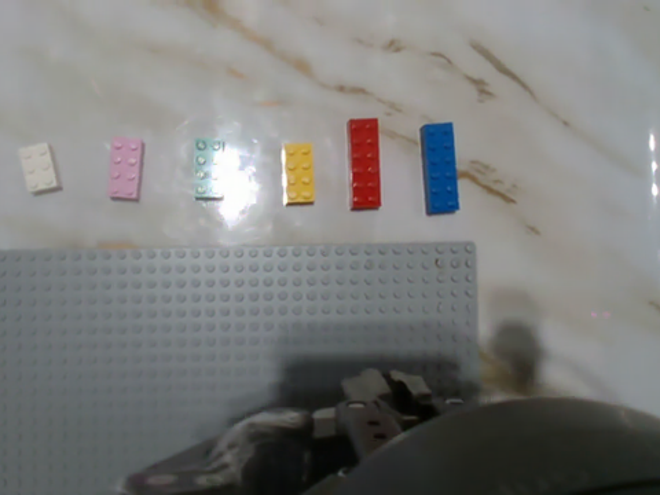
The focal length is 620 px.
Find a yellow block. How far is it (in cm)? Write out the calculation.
Pixel: (299, 176)
Opposite edges: (299, 143), (299, 202)
Size in pixels = 202 − 143 = 59 px
Actual size ≈ 3.2 cm
Distance from the camera = focal length × actual size / size in pixels = 620 × 3.2 / 59 = 33.6 cm
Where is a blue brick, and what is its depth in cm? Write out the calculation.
Pixel: (436, 132)
Opposite edges: (436, 125), (442, 212)
Size in pixels = √((442 − 436)² + (212 − 125)²) = 87 px
Actual size ≈ 4.8 cm
Distance from the camera = focal length × actual size / size in pixels = 620 × 4.8 / 87 = 34.2 cm
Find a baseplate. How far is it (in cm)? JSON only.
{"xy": [39, 366], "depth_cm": 33.4}
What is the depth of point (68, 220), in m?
0.340
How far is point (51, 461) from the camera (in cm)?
33.2
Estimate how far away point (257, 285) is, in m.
0.340
